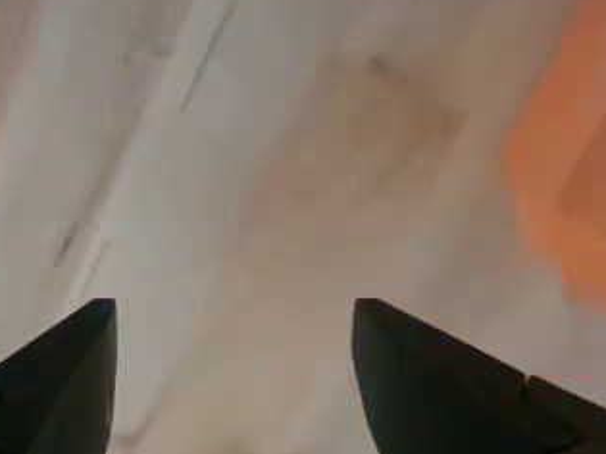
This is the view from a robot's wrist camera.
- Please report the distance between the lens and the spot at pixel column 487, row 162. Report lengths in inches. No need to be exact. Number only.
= 8
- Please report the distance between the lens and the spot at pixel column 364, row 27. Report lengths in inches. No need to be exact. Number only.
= 7
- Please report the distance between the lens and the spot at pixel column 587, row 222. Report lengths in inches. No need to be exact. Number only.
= 8
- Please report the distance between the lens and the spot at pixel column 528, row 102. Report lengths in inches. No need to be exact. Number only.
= 8
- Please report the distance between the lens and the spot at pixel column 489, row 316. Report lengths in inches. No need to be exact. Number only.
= 8
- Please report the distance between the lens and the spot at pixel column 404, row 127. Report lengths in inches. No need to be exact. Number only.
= 8
